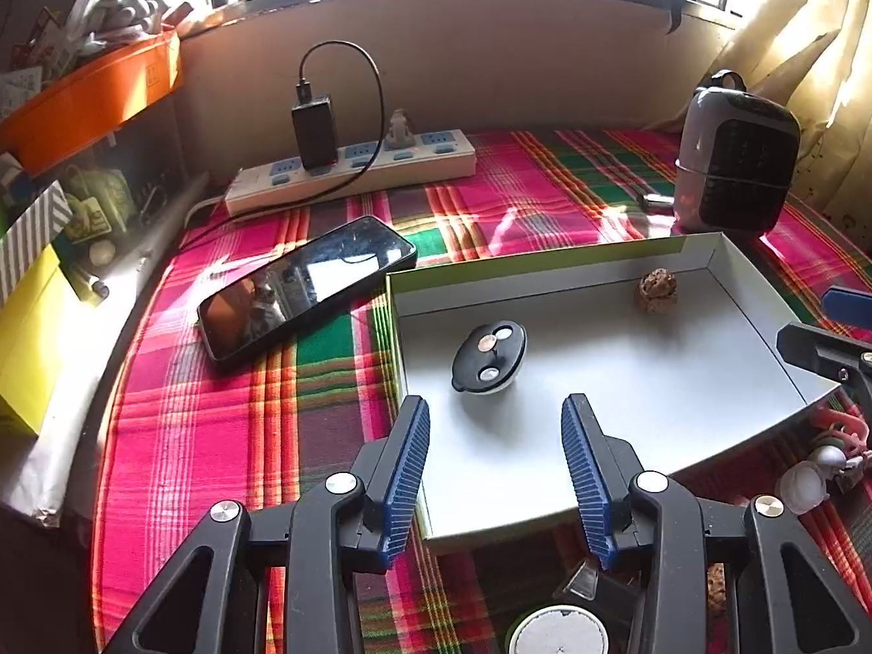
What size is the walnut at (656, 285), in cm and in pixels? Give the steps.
Actual span ≈ 2.8 cm
Endpoints: (656, 269), (656, 313)
Apparent span = 313 − 269 = 44 px
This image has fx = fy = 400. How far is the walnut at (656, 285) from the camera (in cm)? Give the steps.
Distance from the camera = focal length × actual span ÷ apparent span = 400 × 2.8 ÷ 44 = 25.5 cm
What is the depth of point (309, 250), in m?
0.282
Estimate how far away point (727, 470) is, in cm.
17.5
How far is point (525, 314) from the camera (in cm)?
25.1
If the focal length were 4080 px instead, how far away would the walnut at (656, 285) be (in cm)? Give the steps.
Distance from the camera = focal length × actual span ÷ apparent span = 4080 × 2.8 ÷ 44 = 259.6 cm
